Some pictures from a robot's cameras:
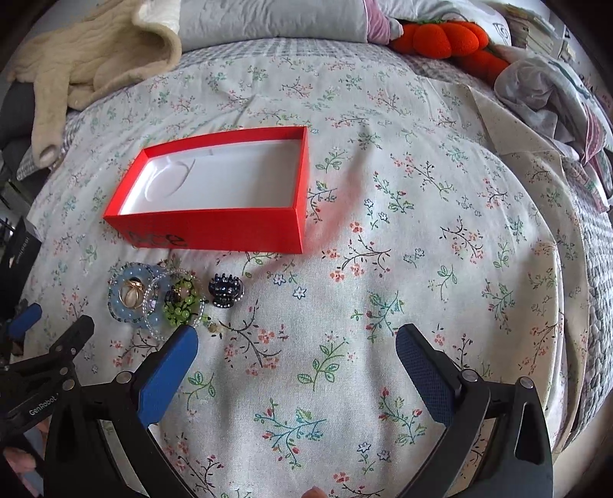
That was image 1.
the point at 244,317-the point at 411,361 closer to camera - The point at 411,361.
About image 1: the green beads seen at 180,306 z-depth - 0.169 meters.
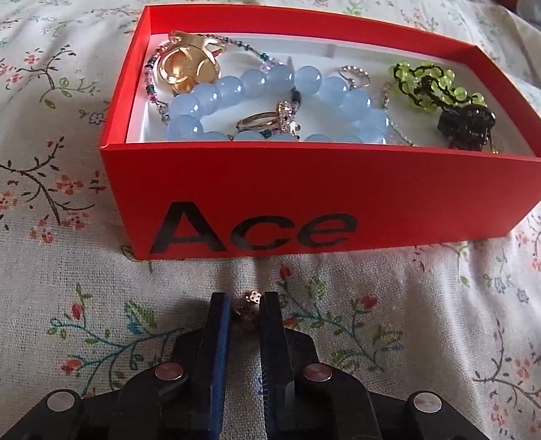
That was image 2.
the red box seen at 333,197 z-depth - 0.106 meters.
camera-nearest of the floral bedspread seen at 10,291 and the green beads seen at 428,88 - The floral bedspread.
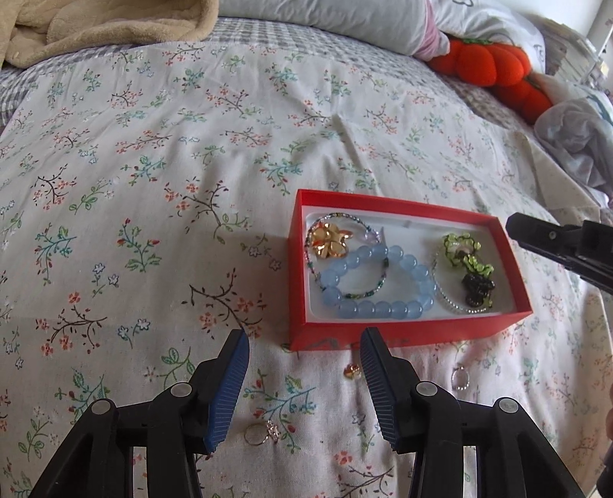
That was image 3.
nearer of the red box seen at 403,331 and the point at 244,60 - The red box seen at 403,331.
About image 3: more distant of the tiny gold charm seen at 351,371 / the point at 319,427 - The tiny gold charm seen at 351,371.
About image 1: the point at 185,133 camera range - 0.280 meters.
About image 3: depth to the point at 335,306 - 0.162 meters.
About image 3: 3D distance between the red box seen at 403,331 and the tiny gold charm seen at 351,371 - 0.051 meters.
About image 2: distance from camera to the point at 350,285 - 0.128 meters.
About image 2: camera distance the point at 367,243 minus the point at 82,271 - 0.023 meters.
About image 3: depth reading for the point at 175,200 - 0.214 meters.
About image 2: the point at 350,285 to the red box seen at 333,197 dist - 0.040 meters.
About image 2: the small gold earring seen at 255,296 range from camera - 0.120 meters.
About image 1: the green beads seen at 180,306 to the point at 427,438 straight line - 0.218 meters.
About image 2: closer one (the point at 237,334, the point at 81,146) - The point at 237,334.
